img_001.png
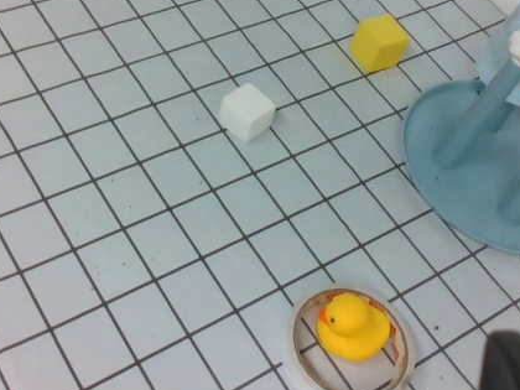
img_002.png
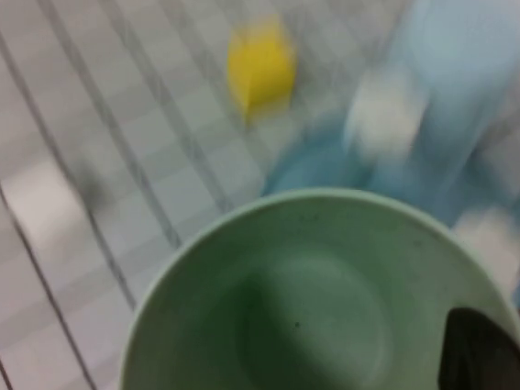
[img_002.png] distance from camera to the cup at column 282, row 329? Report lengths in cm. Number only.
15.7
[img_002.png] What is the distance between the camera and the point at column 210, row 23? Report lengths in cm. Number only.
42.8
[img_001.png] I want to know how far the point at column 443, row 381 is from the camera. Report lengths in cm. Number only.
53.2
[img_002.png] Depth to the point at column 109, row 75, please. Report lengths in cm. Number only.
40.0
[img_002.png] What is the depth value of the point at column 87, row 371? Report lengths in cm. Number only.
32.9
